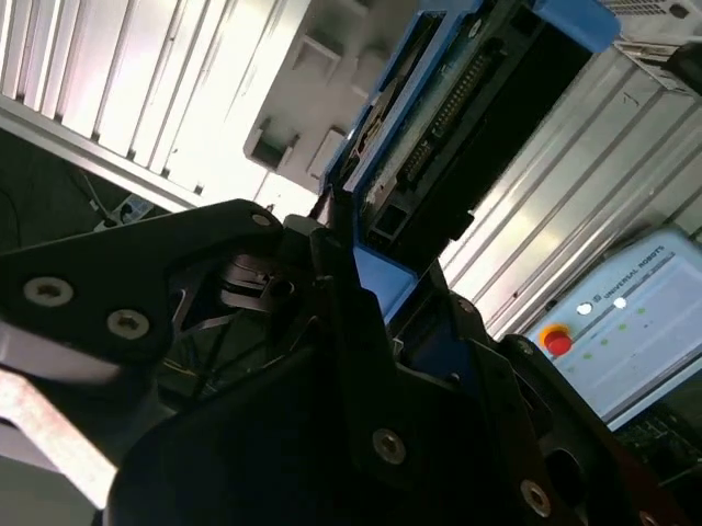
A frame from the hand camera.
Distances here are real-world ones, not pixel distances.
### How far is the spot at 82,197 from the spot at 489,400? No need to be exact. Tell me briefly.
Just about 160 cm.

### Need the farther of the spot at 634,345 and the spot at 67,345 from the camera. Answer in a sentence.
The more distant is the spot at 634,345.

### For this photo, is the spot at 359,432 or the spot at 82,197 closer to the camera? Tell me briefly.
The spot at 359,432, by the look of it.

### how much further is the spot at 77,91 than the spot at 489,400 from the cam
No need to be exact. Tell me briefly.
Approximately 36 cm.

### How far does the spot at 230,66 lie from the point of view of this shot? No need to be exact. Tell me briefly.
43 cm or so.

### Compute the norm of the vector from the spot at 230,66 to the spot at 634,345. No need to be exact. Tell me briefly.
Best guess: 58 cm.

### what is distance between the spot at 77,91 and the spot at 359,432
No need to be exact. Answer in a sentence.
It comes to 52 cm.

